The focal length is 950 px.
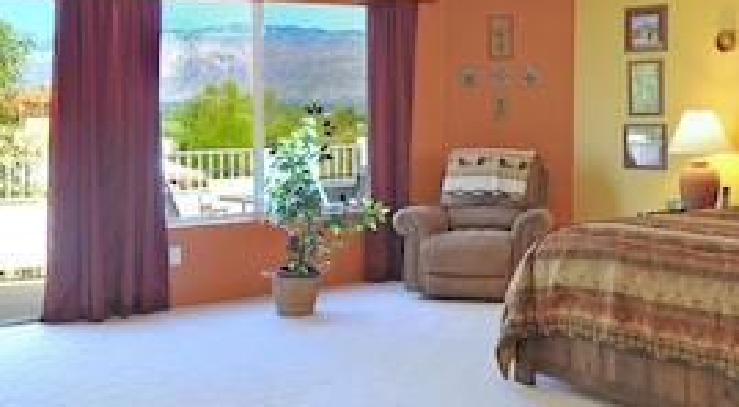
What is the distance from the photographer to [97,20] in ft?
20.1

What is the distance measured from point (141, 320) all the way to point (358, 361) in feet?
5.96

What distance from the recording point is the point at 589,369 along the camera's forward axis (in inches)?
159

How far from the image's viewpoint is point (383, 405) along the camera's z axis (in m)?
4.19

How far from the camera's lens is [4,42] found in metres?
6.67

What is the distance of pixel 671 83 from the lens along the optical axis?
254 inches

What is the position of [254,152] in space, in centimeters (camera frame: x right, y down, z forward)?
(-78, -37, 706)

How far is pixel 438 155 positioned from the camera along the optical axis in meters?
7.38

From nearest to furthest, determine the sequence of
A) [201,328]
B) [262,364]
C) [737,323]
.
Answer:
[737,323] → [262,364] → [201,328]

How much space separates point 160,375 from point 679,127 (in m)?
3.48

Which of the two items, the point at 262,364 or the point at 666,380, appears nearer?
the point at 666,380

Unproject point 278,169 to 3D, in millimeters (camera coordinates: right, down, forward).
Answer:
(-551, -224, 6361)

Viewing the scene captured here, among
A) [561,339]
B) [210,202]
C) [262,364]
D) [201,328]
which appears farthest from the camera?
[210,202]

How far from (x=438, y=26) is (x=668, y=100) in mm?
1902

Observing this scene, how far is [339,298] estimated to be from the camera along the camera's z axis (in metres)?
6.68

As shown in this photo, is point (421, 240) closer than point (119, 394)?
No

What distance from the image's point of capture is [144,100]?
247 inches

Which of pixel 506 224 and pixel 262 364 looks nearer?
pixel 262 364

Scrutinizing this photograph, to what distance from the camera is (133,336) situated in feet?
18.9

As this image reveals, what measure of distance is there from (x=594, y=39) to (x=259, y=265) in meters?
2.96

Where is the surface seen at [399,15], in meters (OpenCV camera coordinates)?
(0.24, -1.40, 7.11)

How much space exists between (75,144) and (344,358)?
2.23 metres

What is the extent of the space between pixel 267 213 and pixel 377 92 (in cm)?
119
